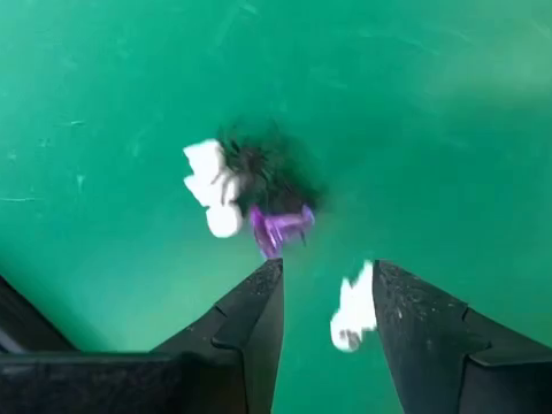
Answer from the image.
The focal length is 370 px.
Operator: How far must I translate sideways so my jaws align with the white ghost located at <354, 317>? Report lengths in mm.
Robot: 15 mm right.
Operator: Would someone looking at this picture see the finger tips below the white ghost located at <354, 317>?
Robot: No.
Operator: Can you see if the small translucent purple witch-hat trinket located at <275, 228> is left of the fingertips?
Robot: Yes.
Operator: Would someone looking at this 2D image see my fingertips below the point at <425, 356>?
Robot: No.
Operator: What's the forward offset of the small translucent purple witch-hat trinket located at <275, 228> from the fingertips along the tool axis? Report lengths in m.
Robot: 0.034 m.
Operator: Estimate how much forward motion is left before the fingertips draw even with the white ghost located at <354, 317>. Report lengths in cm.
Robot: 3.7 cm.
